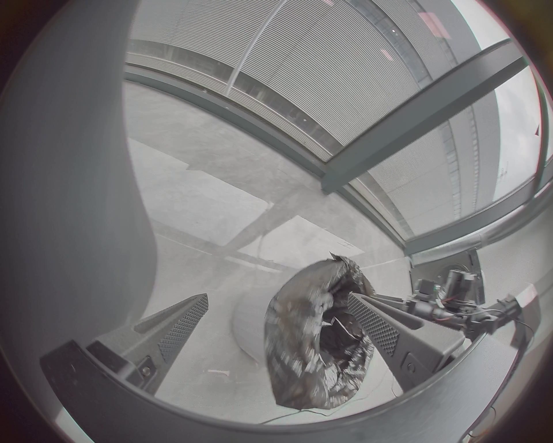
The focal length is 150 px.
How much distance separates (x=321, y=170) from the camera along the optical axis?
0.73 m

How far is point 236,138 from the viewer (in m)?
0.56

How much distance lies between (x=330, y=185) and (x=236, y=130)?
0.51 m

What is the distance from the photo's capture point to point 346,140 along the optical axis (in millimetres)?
636

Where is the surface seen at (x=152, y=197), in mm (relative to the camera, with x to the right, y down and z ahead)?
(-319, -63, 315)

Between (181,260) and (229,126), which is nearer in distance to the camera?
(181,260)

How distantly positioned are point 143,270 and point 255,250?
0.954 ft

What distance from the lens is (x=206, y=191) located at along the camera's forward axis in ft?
1.34

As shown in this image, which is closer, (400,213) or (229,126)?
(229,126)

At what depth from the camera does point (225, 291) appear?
338mm

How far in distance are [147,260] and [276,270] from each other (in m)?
0.34

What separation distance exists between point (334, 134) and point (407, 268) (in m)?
1.68

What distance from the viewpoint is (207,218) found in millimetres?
383

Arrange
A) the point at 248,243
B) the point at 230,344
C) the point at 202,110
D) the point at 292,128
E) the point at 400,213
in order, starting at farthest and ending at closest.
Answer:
the point at 400,213 > the point at 292,128 > the point at 202,110 > the point at 248,243 > the point at 230,344

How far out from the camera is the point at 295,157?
0.68m

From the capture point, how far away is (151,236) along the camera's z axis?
0.29 metres

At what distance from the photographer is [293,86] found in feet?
1.53

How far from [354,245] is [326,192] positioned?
325mm

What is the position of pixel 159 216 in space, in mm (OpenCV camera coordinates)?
(-289, -14, 313)

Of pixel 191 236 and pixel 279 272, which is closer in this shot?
pixel 191 236

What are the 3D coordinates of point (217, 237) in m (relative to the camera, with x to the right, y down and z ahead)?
(-0.156, 0.040, 0.381)

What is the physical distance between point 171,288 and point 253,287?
205mm

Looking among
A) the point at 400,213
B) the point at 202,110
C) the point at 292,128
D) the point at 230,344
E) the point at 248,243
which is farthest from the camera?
the point at 400,213
